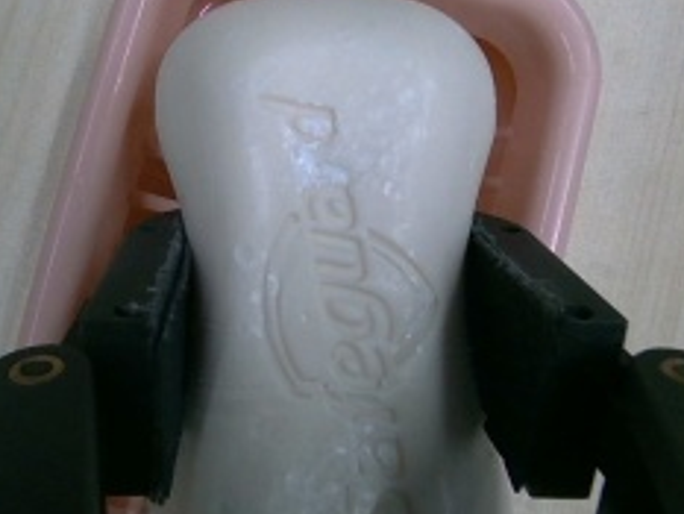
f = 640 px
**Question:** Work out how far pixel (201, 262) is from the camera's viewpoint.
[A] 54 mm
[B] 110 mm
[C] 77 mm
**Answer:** [C] 77 mm

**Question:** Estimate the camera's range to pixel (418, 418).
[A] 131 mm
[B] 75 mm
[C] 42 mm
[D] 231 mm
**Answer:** [B] 75 mm

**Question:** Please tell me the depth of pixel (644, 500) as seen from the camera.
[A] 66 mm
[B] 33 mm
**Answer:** [A] 66 mm

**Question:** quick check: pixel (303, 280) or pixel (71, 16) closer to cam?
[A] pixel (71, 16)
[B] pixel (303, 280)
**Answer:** [B] pixel (303, 280)

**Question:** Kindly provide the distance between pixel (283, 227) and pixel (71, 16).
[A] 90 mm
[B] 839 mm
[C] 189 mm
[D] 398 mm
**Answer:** [A] 90 mm

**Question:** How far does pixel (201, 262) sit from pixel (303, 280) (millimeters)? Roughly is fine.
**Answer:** 14 mm

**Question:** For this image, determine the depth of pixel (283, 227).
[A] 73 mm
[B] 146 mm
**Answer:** [A] 73 mm

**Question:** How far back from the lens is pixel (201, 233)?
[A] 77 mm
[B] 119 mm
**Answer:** [A] 77 mm

